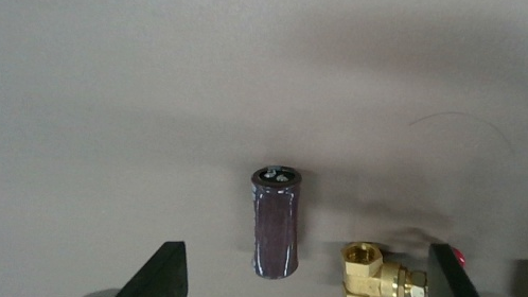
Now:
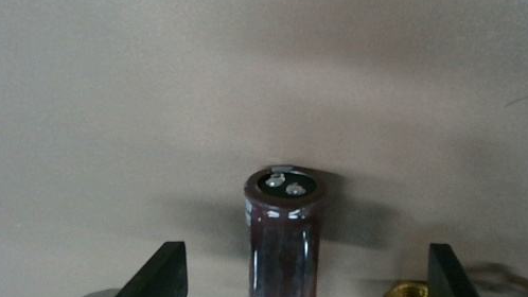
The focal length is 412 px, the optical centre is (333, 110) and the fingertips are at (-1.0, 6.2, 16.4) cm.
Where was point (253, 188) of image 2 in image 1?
[256, 178]
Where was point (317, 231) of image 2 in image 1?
[296, 204]
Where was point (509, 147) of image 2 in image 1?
[414, 151]
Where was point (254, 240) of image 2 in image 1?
[257, 209]
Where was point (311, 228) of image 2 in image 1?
[292, 200]
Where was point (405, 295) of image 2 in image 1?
[356, 249]
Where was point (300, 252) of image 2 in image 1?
[286, 216]
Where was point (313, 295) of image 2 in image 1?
[295, 246]
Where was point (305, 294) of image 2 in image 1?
[290, 244]
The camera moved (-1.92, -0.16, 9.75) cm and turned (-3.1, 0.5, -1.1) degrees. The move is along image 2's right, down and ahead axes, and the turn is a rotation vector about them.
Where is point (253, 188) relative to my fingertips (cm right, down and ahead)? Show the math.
In image 1: (256, 178)
Lens distortion: small
Corrected for the turn = (256, 178) rotated by (3.1, -0.5, 1.1) degrees = (252, 154)
Shift in y = 154 - 188 = -34 px
Pixels from centre = 154 - 110 = 44 px
Depth = (focal length · move down - pixels from centre · move ahead) / shift = (412 · (-0.16) - 44 · 9.75) / (-34) = (-65.92 - 429) / (-34) = -494.92 / (-34) = 14.6 cm
Right of the camera = (x - centre x) · depth / focal length = (253 - 333) · 14.6 / 412 = -2.8 cm
Down from the camera = (y - centre y) · depth / focal length = (188 - 110) · 14.6 / 412 = 2.8 cm
Offset = (right, down, depth) - fingertips = (-2.8, 2.8, 14.6) - (-1.0, 6.2, 16.4) = (-1.8, -3.4, -1.8) cm
Is that point where the fingertips would close? no
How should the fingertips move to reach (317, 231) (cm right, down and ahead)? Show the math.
In image 1: (296, 204)
Lens distortion: small
Corrected for the turn = (296, 204) rotated by (3.1, -0.5, 1.1) degrees = (291, 180)
Shift in y = 180 - 231 = -51 px
Pixels from centre = 180 - 110 = 70 px
Depth = (focal length · move down - pixels from centre · move ahead) / shift = (412 · (-0.16) - 70 · 9.75) / (-51) = (-65.92 - 682.5) / (-51) = -748.42 / (-51) = 14.7 cm
Right of the camera = (x - centre x) · depth / focal length = (317 - 333) · 14.7 / 412 = -0.6 cm
Down from the camera = (y - centre y) · depth / focal length = (231 - 110) · 14.7 / 412 = 4.3 cm
Offset = (right, down, depth) - fingertips = (-0.6, 4.3, 14.7) - (-1.0, 6.2, 16.4) = (0.4, -1.9, -1.7) cm
Is that point where the fingertips would close? no
